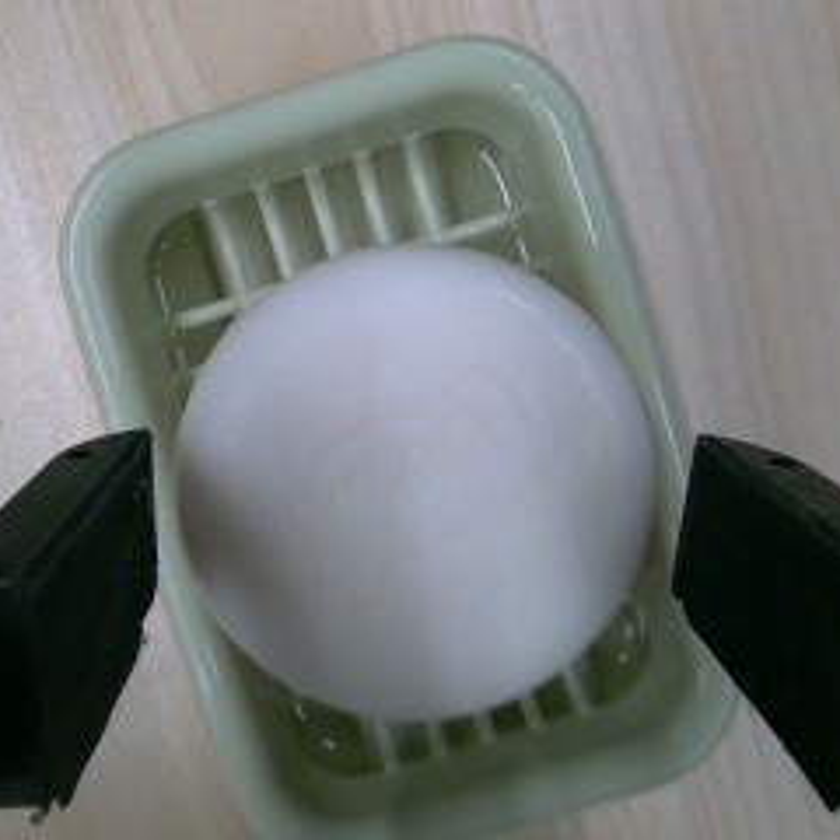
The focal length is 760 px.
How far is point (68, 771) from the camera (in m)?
0.069
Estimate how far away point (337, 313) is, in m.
0.097
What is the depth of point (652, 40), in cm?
14.6
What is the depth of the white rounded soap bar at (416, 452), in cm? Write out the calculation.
True size: about 6.2 cm
Edges: (416, 246), (416, 719)
Size in pixels = 719 - 246 = 473 px
Distance from the camera = focal length * true size / size in pixels = 760 * 6.2 / 473 = 10.0 cm
